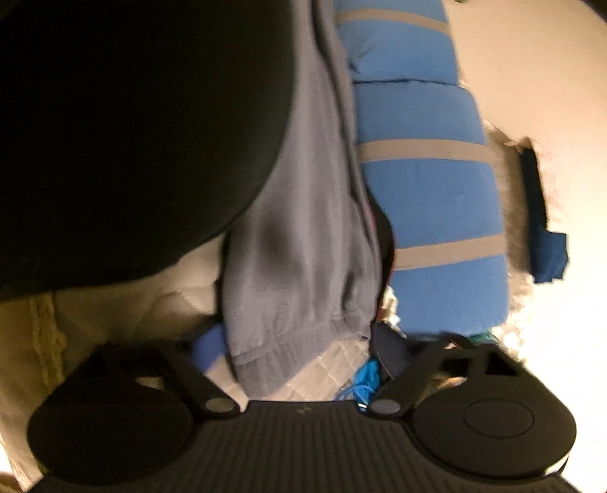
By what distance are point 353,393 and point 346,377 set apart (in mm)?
43

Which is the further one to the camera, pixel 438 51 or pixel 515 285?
pixel 515 285

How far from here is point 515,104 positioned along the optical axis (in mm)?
723

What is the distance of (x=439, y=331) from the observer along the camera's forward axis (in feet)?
1.75

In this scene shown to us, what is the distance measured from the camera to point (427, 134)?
526 millimetres

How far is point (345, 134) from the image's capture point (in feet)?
1.21

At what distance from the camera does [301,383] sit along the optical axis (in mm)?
218

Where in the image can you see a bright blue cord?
[366, 379]

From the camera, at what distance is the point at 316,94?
0.914ft

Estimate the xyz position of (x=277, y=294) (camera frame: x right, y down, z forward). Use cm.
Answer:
(-1.5, 2.4, 17.6)

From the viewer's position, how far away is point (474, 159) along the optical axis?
0.52 metres

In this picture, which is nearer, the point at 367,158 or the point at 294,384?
the point at 294,384

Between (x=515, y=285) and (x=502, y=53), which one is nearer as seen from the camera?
(x=515, y=285)

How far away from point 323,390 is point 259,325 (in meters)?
0.15

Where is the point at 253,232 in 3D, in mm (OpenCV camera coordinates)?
(-27, -14, 158)

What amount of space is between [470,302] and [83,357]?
25.18 inches

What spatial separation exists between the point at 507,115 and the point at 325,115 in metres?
0.94

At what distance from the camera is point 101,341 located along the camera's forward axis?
0.09m
